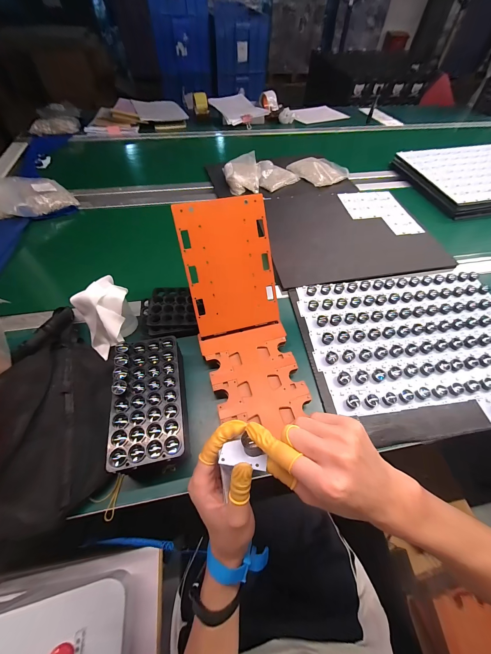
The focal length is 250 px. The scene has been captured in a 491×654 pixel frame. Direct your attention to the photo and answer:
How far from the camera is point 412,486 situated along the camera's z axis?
0.235 metres

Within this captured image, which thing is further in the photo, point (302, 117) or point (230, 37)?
point (230, 37)

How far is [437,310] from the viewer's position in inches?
22.04

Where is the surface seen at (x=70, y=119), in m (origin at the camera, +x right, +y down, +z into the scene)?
(-0.704, -0.835, 0.998)

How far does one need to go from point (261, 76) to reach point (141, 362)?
2460 mm

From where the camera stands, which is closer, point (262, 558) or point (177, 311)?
point (262, 558)

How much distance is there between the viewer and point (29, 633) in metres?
0.317

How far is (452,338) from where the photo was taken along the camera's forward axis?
523mm

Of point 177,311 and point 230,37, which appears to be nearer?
point 177,311

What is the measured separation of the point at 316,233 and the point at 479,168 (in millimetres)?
718

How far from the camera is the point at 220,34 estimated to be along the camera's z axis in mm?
1729

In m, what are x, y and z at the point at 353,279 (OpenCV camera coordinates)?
(0.263, -0.116, 0.604)

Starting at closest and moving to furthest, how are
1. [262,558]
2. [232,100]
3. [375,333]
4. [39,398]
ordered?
[262,558], [39,398], [375,333], [232,100]

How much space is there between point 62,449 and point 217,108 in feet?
4.906

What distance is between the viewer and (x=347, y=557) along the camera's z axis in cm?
43.5

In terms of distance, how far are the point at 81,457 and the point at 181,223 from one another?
0.406 meters

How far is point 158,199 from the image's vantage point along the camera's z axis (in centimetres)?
83.3

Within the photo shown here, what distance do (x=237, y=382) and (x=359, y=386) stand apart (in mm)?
228

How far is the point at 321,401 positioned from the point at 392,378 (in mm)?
148

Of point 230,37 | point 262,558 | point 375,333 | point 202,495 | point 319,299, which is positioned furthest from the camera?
point 230,37

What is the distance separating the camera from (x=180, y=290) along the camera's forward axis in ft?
1.781

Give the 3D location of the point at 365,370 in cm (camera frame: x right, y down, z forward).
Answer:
(23.4, 8.5, 48.3)

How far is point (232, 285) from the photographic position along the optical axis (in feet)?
1.520
